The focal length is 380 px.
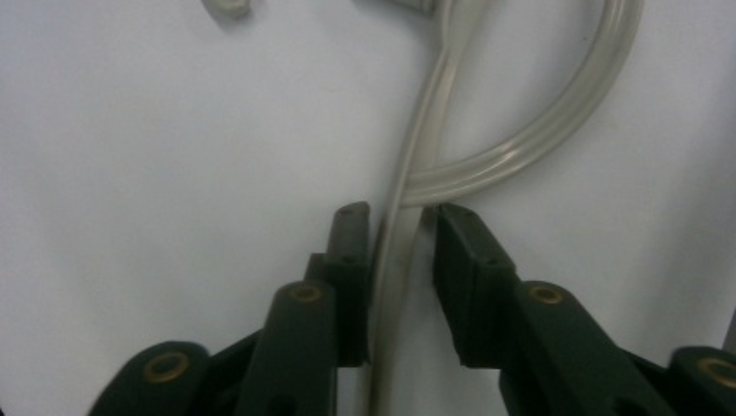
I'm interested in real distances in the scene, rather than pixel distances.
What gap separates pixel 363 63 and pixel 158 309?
9.8 centimetres

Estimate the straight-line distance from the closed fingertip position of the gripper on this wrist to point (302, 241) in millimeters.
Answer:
28

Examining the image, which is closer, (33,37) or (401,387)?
(401,387)

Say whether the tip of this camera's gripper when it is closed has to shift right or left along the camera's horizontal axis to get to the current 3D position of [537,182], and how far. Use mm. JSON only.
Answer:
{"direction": "right", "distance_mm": 42}

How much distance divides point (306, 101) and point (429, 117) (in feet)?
0.132

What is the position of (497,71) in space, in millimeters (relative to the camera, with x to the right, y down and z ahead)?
(40, -42, 116)

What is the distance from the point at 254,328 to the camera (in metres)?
0.110

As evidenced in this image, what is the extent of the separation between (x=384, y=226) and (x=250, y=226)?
4.5 cm

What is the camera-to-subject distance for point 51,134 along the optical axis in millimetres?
120

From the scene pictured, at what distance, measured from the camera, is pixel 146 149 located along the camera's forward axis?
0.388 ft

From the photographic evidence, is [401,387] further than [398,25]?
No

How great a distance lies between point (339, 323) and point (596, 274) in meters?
0.080

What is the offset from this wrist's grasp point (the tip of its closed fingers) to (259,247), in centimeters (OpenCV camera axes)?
(-4.1, 0.5, 0.1)

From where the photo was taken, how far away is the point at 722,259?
10.7 centimetres

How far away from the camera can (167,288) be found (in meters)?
0.113

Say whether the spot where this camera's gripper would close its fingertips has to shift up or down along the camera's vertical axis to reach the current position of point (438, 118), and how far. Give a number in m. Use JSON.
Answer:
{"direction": "up", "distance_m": 0.031}

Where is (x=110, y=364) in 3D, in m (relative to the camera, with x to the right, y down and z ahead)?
(-0.076, 0.047, 0.111)

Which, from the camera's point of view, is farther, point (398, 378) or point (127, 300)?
point (127, 300)

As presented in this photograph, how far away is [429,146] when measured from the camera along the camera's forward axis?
0.094 metres

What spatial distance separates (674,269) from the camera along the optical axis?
107mm

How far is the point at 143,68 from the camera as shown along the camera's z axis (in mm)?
121

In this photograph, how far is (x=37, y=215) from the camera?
0.385 ft

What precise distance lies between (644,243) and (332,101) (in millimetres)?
101

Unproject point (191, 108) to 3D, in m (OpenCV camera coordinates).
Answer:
(-0.056, -0.032, 0.119)

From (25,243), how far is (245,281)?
0.071m
